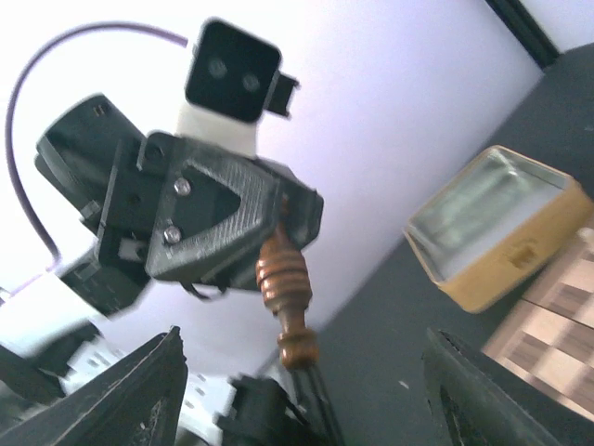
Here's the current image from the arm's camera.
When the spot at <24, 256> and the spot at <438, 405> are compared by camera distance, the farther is the spot at <24, 256>.
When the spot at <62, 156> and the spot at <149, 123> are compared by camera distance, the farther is the spot at <149, 123>.
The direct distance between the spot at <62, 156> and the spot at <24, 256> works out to 609 mm.
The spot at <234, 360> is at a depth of 762 mm.
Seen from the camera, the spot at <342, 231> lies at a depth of 734 mm.
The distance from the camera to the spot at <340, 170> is 707 mm.
